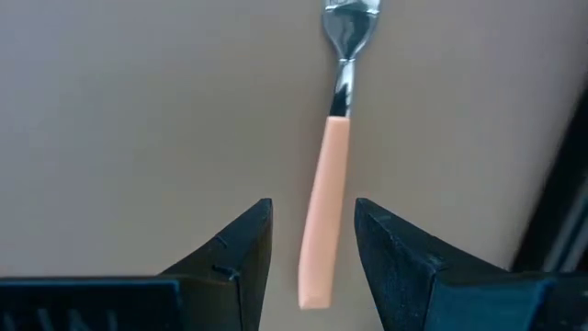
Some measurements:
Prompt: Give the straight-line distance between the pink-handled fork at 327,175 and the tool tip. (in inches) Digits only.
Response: 1.1

